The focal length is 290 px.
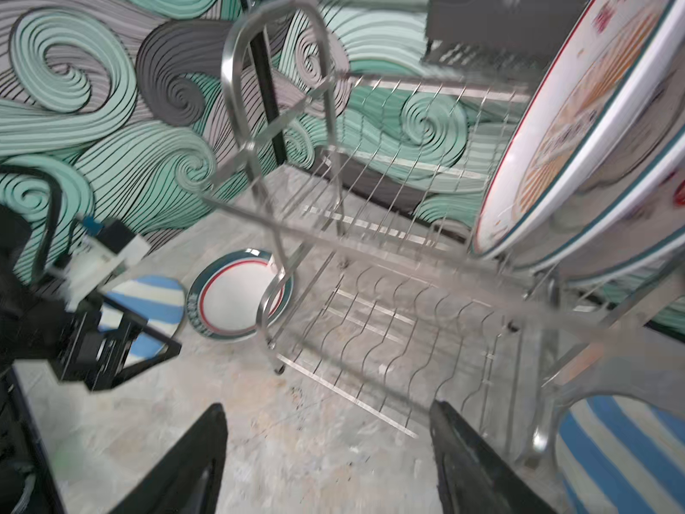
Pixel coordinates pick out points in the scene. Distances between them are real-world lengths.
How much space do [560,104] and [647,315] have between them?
0.501 ft

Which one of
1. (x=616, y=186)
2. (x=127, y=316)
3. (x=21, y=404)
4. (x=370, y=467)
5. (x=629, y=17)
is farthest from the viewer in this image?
(x=21, y=404)

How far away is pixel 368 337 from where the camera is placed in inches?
19.17

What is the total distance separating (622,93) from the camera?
97mm

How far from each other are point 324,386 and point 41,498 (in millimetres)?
389

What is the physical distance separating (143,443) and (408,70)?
0.70 meters

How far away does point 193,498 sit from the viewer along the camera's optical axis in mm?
76

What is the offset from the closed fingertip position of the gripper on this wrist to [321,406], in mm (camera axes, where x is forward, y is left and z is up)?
(328, 24, -155)

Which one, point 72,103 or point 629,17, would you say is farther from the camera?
point 72,103

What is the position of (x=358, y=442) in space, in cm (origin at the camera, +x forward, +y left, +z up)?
(39.3, -2.1, -23.3)

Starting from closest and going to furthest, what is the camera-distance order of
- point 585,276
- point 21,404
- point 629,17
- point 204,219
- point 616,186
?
point 616,186 < point 585,276 < point 629,17 < point 21,404 < point 204,219

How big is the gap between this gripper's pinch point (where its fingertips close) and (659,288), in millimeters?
204

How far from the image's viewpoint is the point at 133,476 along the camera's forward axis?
374 mm

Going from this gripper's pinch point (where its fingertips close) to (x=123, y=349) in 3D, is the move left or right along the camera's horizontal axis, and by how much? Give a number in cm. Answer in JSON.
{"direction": "left", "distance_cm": 19.9}

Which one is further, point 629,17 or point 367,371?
point 367,371

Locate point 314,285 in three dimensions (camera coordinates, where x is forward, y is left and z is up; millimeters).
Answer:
(563, 54, -53)

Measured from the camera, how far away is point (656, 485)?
353 mm

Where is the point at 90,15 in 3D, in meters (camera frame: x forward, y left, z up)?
(0.452, 0.418, 0.374)

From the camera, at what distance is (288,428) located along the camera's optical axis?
405mm

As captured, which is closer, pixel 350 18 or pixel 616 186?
pixel 616 186

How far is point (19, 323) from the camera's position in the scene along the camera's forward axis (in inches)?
9.04

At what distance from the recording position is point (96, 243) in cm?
27.5

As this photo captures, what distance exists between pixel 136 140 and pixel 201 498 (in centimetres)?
69.3

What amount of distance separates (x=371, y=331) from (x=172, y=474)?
44.6 cm

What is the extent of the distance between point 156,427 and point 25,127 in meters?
0.50

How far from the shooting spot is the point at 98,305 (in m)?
0.27

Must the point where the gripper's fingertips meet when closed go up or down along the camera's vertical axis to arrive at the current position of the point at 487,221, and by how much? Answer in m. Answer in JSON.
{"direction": "up", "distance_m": 0.077}
